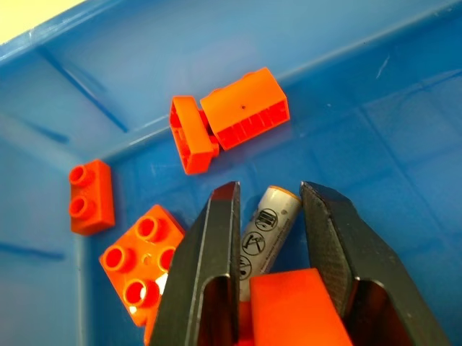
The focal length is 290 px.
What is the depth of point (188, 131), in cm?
11.6
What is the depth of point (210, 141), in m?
0.12
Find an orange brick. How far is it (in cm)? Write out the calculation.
Pixel: (296, 306)
Edges: (251, 307), (334, 307)
Apparent size = 334 − 251 = 83 px
Actual size ≈ 1.8 cm
Depth = focal length × actual size ÷ apparent size = 290 × 1.8 ÷ 83 = 6.3 cm
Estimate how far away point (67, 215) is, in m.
0.13
